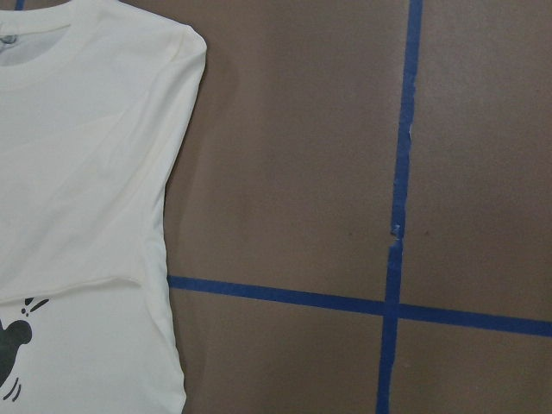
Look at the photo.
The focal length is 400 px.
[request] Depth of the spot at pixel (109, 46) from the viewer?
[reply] 382 mm
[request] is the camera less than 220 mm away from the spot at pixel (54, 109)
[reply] no
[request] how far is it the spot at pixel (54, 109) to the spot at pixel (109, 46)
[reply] 81 mm
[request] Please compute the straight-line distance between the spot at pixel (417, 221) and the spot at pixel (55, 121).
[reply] 342 mm
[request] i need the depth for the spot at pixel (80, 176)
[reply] 367 mm
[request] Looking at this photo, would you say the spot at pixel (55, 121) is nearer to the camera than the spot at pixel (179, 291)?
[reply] no
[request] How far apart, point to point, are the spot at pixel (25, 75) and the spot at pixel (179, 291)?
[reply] 277 mm
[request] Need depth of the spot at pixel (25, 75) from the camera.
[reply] 401 mm
